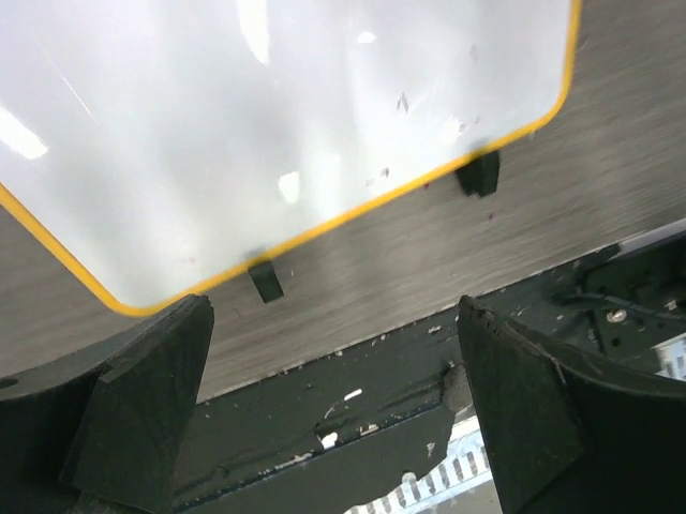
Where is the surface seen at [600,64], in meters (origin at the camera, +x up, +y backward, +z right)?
(0.142, -0.302, 0.187)

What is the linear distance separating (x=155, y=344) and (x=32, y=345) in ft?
0.649

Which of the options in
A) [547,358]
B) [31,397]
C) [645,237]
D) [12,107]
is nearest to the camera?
[31,397]

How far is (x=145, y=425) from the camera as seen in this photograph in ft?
0.314

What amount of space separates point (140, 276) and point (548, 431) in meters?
0.202

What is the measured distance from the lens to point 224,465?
0.880ft

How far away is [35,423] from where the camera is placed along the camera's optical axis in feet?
0.202

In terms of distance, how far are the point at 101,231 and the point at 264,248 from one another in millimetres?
82

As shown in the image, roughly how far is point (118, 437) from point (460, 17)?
0.225 meters

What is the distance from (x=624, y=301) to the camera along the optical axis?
0.301m

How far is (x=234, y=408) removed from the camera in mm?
268

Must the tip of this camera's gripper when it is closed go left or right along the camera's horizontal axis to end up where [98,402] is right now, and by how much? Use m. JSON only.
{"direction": "left", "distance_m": 0.042}

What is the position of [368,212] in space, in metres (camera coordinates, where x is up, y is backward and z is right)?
(0.031, -0.278, 0.016)

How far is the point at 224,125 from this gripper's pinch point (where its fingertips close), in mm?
104

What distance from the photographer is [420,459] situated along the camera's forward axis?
288 mm

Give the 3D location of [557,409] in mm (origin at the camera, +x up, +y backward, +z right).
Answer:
(-30, -84, 43)

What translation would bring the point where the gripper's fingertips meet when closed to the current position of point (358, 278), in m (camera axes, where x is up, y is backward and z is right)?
(0.005, -0.129, 0.013)

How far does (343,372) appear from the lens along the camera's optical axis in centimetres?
27.9

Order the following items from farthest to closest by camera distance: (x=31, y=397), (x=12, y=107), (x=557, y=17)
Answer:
(x=557, y=17) > (x=12, y=107) > (x=31, y=397)

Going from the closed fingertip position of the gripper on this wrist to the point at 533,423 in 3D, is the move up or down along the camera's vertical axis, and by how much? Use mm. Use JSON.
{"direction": "down", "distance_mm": 19}

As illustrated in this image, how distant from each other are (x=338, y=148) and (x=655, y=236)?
26.1 centimetres

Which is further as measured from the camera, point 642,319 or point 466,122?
point 642,319

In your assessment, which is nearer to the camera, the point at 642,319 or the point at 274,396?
the point at 274,396

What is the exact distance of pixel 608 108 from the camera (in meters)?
0.305

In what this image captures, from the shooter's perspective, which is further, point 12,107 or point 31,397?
point 12,107

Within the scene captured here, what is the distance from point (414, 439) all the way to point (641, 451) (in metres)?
0.244

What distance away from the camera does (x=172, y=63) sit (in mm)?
170
